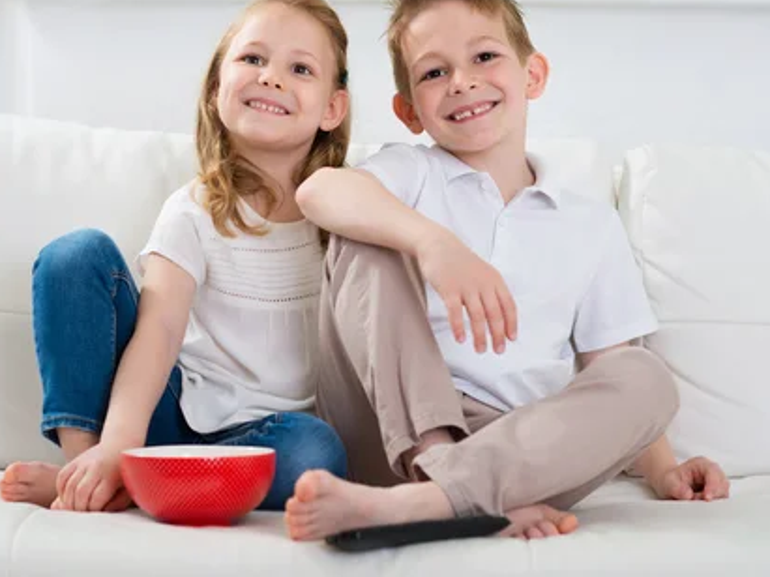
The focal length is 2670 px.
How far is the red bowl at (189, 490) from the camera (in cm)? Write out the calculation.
Opposite edges: (121, 475), (275, 475)
Physical size across the line of sight ≈ 15.0 cm
Size in pixels = 275 − 121 = 154 px
Depth = focal length × physical size / size in pixels = 2670 × 15.0 / 154 = 260.1 cm
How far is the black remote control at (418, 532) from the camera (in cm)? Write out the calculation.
Opposite edges: (326, 544), (510, 522)
Physical size across the line of sight ≈ 17.6 cm
Size in pixels = √((510 − 326)² + (544 − 522)²) = 185 px
Depth = focal length × physical size / size in pixels = 2670 × 17.6 / 185 = 254.0 cm
